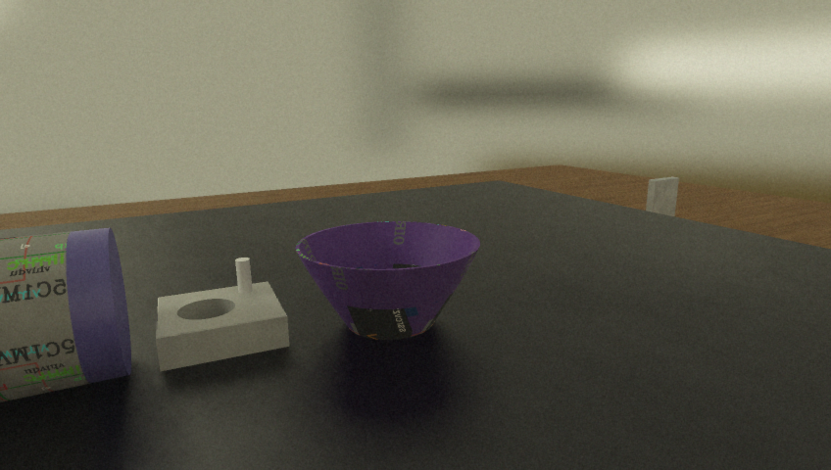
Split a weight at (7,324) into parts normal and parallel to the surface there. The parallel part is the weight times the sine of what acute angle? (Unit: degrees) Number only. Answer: 76
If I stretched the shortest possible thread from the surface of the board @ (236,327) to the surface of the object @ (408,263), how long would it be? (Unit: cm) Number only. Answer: 2.1
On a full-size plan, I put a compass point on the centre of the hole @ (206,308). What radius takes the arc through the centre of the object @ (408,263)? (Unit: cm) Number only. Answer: 9.7
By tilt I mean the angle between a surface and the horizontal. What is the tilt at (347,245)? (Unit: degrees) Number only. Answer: 63
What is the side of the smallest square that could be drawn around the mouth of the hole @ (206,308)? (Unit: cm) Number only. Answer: 2.9
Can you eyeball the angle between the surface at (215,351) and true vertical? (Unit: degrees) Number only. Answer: 0
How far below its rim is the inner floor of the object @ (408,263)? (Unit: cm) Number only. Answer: 4.0
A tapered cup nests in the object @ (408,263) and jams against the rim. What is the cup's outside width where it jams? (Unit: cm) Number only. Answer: 9.6
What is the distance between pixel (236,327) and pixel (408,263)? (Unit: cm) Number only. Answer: 11.3
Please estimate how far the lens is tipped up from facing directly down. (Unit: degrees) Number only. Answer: 76
